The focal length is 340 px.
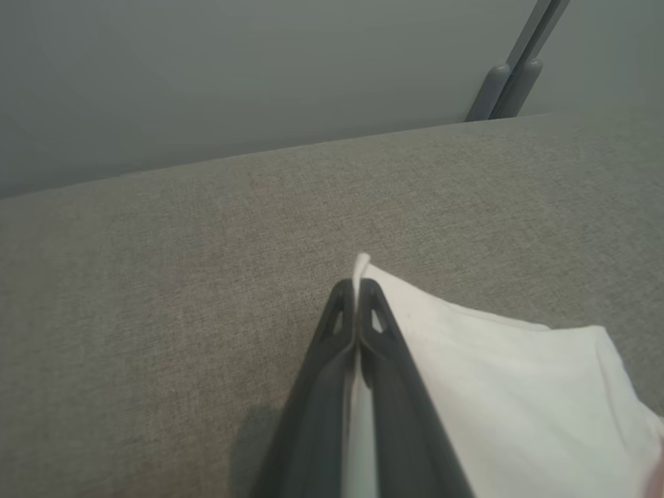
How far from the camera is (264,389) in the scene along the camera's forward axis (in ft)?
0.41

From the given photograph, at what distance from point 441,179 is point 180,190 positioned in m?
0.14

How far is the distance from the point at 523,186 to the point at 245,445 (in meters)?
0.20

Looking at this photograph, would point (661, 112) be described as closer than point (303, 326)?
No

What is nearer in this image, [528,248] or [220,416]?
[220,416]

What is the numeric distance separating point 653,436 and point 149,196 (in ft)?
0.83

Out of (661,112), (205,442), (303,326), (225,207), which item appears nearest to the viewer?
(205,442)

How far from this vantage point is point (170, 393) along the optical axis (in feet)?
0.40

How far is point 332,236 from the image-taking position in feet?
0.55

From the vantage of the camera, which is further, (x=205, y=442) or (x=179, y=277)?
(x=179, y=277)

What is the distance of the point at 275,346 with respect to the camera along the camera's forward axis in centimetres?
13.4

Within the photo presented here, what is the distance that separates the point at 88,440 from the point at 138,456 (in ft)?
0.06

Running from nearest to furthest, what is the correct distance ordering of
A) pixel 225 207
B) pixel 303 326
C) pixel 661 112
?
pixel 303 326 < pixel 225 207 < pixel 661 112

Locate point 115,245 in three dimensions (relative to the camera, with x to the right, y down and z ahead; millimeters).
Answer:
(-94, -1, 154)

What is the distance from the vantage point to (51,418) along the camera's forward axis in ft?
0.38

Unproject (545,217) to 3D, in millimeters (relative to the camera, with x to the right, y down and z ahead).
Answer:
(126, -19, 188)

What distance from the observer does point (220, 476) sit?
10.9cm

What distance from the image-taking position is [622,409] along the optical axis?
128 millimetres

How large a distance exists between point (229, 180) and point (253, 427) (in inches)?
4.70

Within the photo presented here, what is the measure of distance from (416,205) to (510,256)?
0.188ft

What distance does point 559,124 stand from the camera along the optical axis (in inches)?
9.70

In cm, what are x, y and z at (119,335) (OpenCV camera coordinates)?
(-8.0, 3.3, 13.2)

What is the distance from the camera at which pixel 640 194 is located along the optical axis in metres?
0.21
